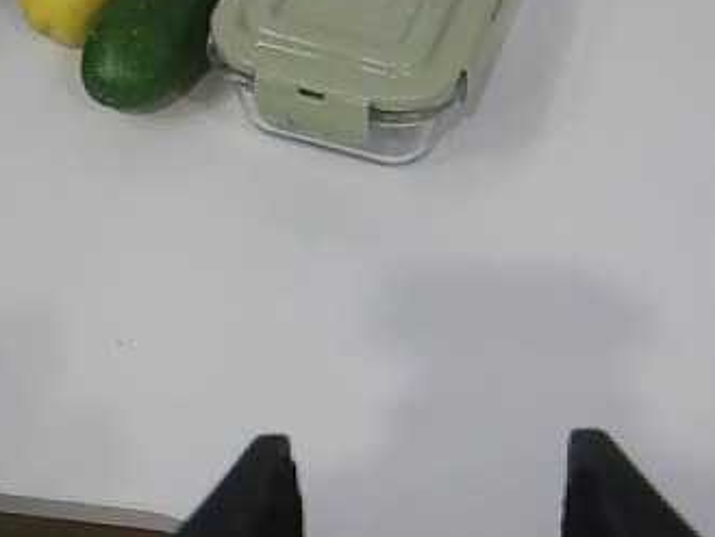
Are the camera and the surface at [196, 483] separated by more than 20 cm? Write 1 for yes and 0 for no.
1
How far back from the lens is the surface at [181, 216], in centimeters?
44 cm
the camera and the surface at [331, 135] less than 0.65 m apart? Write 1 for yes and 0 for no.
1
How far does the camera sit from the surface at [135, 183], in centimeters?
45 cm
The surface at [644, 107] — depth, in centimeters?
47 cm
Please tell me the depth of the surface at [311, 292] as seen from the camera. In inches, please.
16 in
